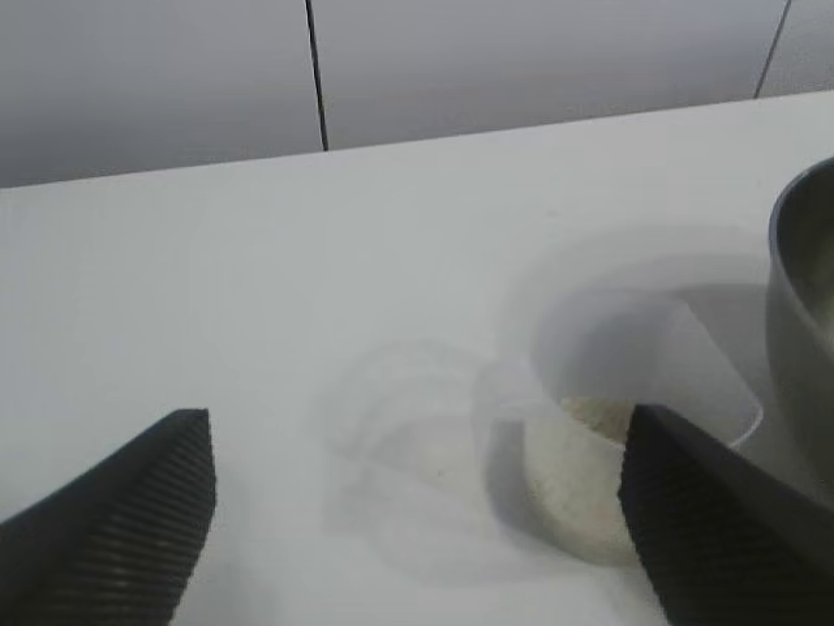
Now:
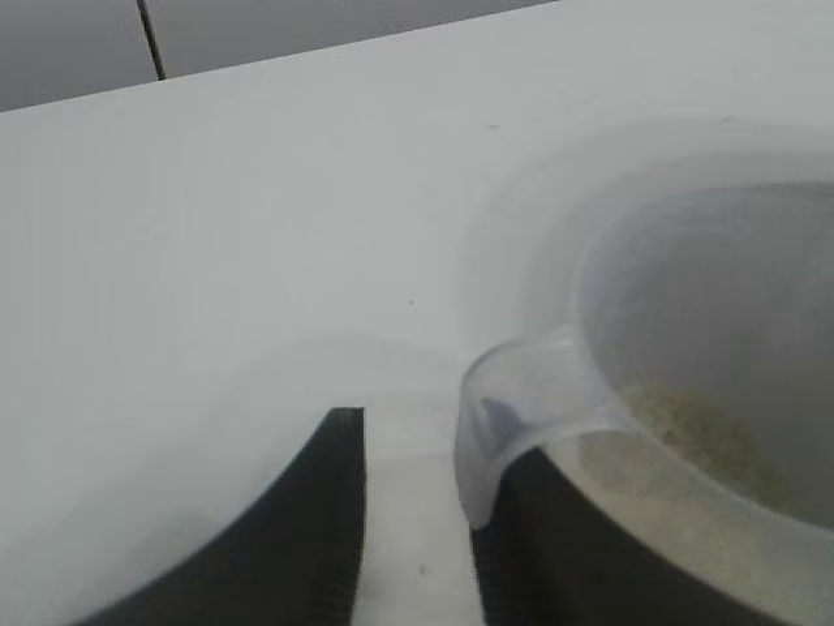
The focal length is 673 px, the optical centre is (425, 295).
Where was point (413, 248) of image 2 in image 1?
[474, 282]
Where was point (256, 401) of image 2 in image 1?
[356, 363]
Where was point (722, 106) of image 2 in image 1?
[739, 203]
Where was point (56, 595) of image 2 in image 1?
[235, 448]
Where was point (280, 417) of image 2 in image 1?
[369, 376]
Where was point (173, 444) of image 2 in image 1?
[305, 380]
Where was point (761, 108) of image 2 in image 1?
[770, 208]
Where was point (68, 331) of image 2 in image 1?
[251, 305]
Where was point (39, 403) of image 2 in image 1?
[232, 345]
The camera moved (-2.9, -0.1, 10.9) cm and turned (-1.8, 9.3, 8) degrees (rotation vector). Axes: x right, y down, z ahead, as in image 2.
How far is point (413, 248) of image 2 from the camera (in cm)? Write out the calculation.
Same point in image 1: (474, 282)
Lens distortion: small
Without the rotation = (474, 282) rotated by (1.8, -9.3, -8) degrees = (361, 262)
Parallax in x = 361 − 413 = -52 px
Pixels from centre = 361 − 425 = -64 px
Depth = (focal length × move right − pixels from centre × move ahead) ÷ parallax = (673 × (-2.9) − (-64) × 10.9) ÷ (-52) = (-1951.7 − (-697.6)) ÷ (-52) = -1254.1 ÷ (-52) = 24.1 cm
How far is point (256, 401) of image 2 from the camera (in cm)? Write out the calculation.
Same point in image 1: (356, 363)
Lens distortion: small
Without the rotation = (356, 363) rotated by (1.8, -9.3, -8) degrees = (253, 360)
Parallax in y = 360 − 401 = -41 px
Pixels from centre = 360 − 295 = 65 px
Depth = (focal length × move down − pixels from centre × move ahead) ÷ parallax = (673 × (-0.1) − 65 × 10.9) ÷ (-41) = (-67.3 − 708.5) ÷ (-41) = -775.8 ÷ (-41) = 18.9 cm
